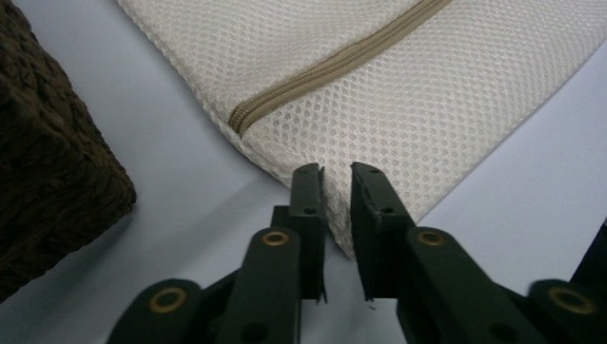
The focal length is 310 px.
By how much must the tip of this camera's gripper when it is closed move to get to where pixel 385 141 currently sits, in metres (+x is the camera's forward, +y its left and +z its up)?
(0.001, -0.020, 0.018)

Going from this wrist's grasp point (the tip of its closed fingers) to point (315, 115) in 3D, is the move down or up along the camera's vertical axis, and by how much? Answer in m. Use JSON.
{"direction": "up", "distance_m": 0.027}

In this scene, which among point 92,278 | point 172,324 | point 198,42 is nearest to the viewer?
point 172,324

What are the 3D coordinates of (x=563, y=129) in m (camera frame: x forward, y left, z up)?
(0.143, -0.121, 0.019)

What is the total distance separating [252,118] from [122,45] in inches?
2.99

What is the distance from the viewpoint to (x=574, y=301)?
0.057 meters

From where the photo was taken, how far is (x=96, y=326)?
0.292 feet

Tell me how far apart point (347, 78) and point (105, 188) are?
0.318 ft

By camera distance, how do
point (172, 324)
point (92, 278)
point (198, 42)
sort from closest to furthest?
1. point (172, 324)
2. point (92, 278)
3. point (198, 42)

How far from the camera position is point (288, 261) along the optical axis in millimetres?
62

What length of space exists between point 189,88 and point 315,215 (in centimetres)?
8.6

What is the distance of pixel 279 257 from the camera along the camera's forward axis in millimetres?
63

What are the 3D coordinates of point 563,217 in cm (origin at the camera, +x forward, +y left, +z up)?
(12.5, -10.6, -1.9)

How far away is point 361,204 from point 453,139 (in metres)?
0.056

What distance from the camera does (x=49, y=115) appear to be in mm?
73

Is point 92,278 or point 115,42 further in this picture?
point 115,42

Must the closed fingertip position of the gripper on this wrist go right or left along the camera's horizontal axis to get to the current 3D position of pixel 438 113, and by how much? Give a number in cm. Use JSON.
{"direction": "right", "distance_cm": 4.5}

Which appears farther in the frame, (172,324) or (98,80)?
(98,80)

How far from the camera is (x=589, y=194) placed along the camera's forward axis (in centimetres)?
13.0

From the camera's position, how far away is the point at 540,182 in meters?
0.130

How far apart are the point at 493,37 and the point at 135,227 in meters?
0.184

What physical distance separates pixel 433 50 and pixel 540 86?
54 millimetres

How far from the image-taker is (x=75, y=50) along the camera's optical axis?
12.9 cm

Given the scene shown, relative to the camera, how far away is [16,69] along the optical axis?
0.073m

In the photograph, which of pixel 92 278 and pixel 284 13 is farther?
pixel 284 13

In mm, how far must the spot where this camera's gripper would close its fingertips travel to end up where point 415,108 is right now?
49

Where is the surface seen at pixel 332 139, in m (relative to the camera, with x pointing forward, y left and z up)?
(0.111, -0.011, 0.011)
